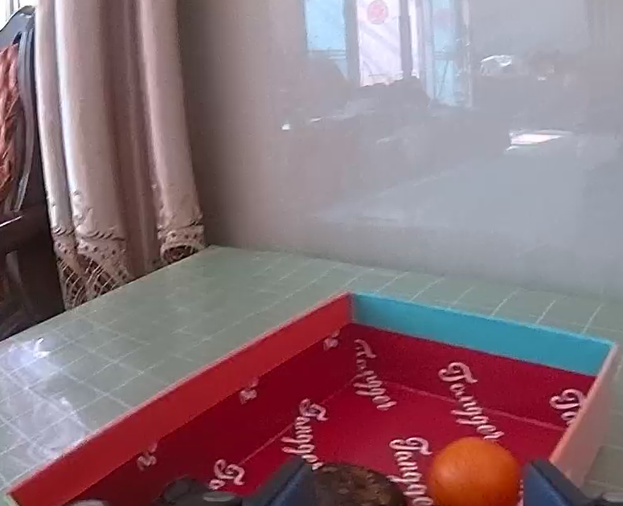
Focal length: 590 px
Depth reading at the orange located at 474,480, in mm? Say it as you would aloud. Answer 'None' if you can't see it. Answer: two hundred eighteen millimetres
How far is the surface at 44,35 from me, looking through this camera, in mm? Say it as you would aloud. Answer: six hundred seventy-one millimetres
Find the distance between the surface at 604,231 and the surface at 178,349. I need it in mm. Say it as you would aloud. Answer: three hundred fifty-six millimetres
What distance is the dark fruit located at 362,504 from the camera at, in mm? Say it as you would aloud. Answer 'None' if you can't see it. Answer: two hundred twenty millimetres
Where in the image can you see a red box? Answer 'None' if you can't see it. Answer: 177,428
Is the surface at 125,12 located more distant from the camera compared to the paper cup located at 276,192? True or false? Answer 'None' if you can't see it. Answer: None
